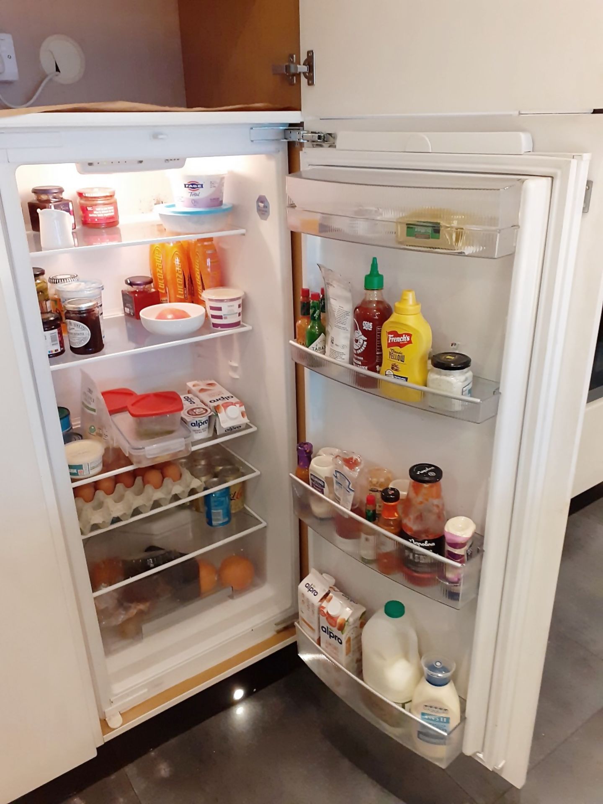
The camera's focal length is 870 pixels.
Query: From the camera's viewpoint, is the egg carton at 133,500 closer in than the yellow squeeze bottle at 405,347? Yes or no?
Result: no
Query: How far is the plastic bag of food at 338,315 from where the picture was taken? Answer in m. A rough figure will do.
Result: around 1.5 meters
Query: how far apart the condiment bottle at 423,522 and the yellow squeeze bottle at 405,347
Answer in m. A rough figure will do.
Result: around 0.3 meters
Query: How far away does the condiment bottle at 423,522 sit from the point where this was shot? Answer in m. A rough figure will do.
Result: around 1.4 meters
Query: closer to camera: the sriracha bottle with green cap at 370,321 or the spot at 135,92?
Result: the sriracha bottle with green cap at 370,321
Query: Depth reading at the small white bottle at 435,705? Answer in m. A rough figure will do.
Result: around 1.5 meters
